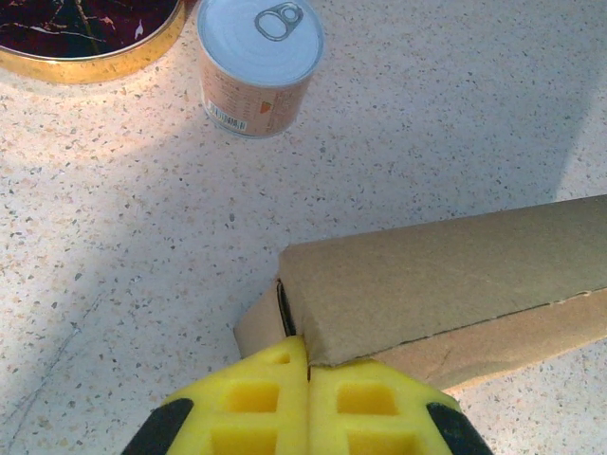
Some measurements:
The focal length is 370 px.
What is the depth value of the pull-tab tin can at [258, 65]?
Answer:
The camera is separated from the pull-tab tin can at [258, 65] by 20.7 centimeters.
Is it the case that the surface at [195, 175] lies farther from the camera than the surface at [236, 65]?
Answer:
yes
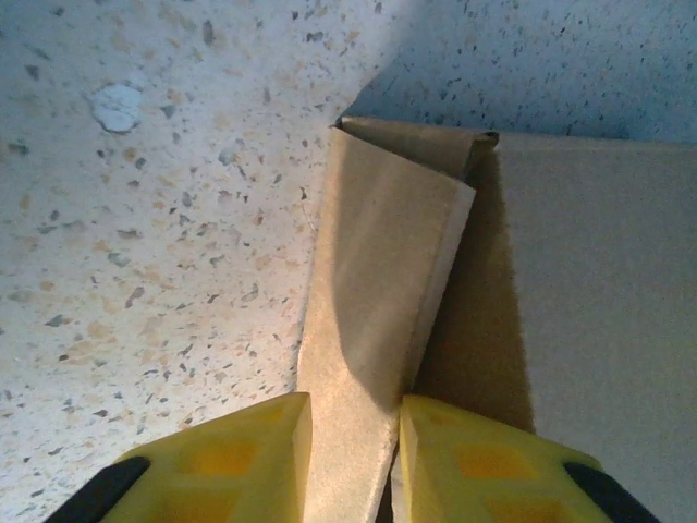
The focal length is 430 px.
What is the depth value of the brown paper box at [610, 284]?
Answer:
The camera is separated from the brown paper box at [610, 284] by 9.4 centimeters.
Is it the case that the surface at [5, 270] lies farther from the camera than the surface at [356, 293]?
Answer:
no
